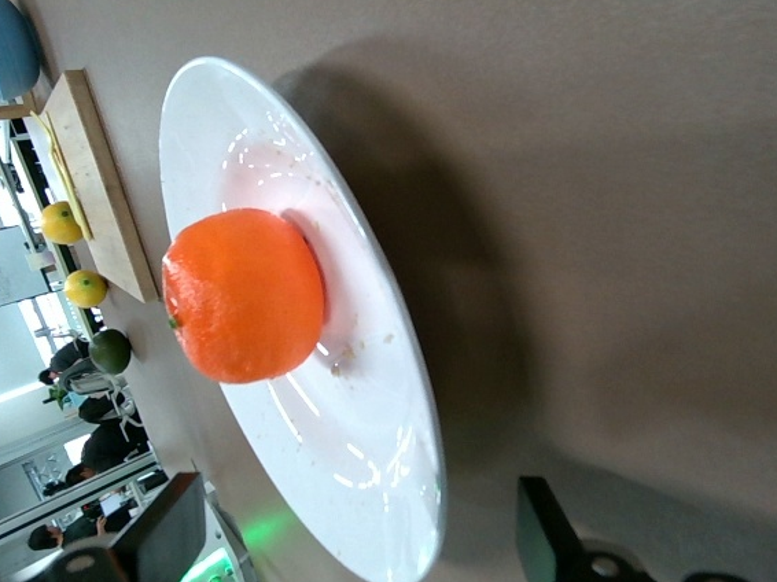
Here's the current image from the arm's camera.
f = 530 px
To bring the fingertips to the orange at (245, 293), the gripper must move 0.04 metres to the left, 0.06 metres up and 0.03 metres forward.
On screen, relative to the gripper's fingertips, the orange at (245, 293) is higher.
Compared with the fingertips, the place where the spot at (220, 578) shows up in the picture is lower.
